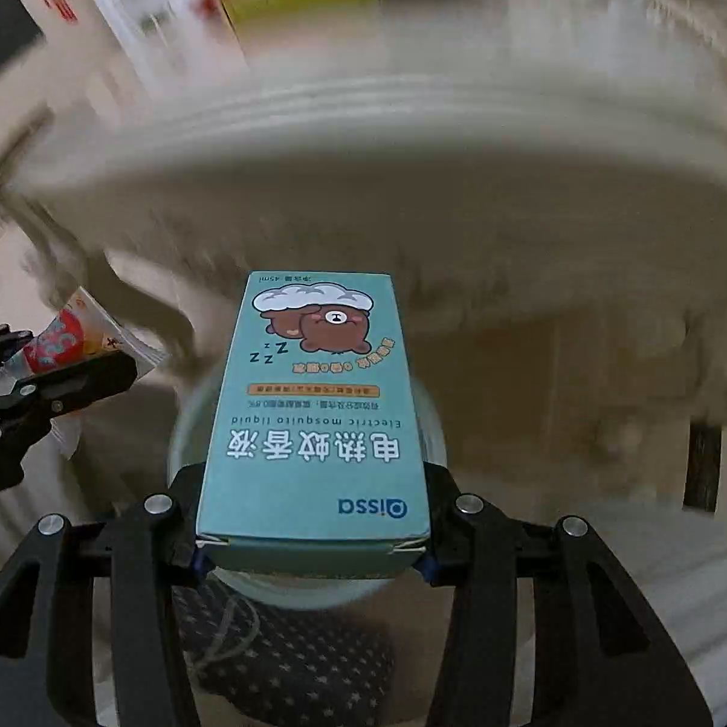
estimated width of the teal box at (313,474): 5cm
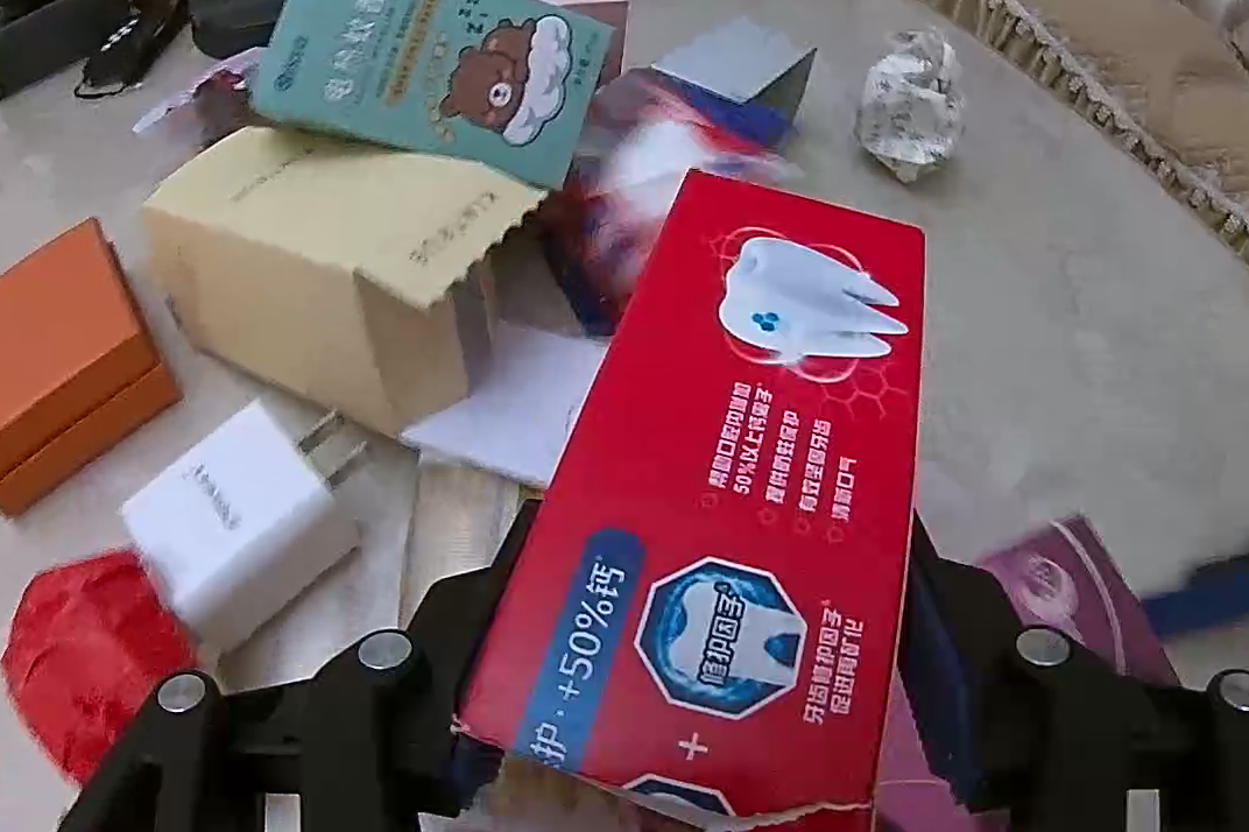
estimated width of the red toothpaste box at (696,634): 5cm
